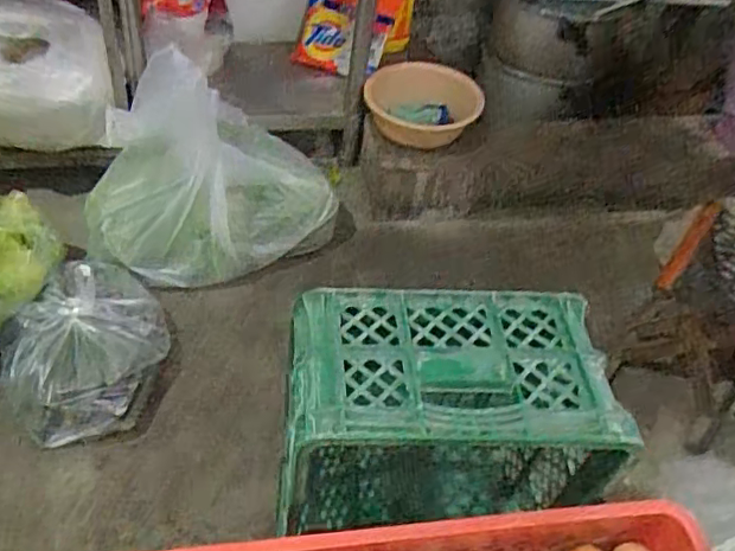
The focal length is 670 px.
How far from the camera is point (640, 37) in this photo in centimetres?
213.1

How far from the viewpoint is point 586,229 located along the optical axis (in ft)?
6.206

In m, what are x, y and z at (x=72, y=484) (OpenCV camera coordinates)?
(-0.562, 0.398, 1.205)

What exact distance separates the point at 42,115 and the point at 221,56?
0.614 meters

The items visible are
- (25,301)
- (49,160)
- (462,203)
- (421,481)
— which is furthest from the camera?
(462,203)

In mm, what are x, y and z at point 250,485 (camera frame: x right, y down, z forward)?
(-227, 404, 1260)

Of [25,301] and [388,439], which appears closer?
[388,439]

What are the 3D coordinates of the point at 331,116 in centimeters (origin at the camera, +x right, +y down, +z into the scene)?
(-10.5, -43.3, 183.8)

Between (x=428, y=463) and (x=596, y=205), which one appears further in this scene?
(x=596, y=205)

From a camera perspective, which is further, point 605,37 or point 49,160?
point 605,37

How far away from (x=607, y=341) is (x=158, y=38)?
4.385 ft

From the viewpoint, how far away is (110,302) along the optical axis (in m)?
1.320

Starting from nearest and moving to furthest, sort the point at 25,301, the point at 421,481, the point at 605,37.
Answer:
the point at 421,481
the point at 25,301
the point at 605,37

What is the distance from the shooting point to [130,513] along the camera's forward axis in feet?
3.959

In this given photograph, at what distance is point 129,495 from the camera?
3.989 ft

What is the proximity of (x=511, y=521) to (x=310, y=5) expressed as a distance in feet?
5.884

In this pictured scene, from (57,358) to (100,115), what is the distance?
1.986ft

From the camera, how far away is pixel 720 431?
145.8cm

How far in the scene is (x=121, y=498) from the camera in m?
1.212

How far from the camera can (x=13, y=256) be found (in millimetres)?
1228

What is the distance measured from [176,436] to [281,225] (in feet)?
1.849

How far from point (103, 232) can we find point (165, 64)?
42.2cm

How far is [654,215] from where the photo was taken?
1.891 m
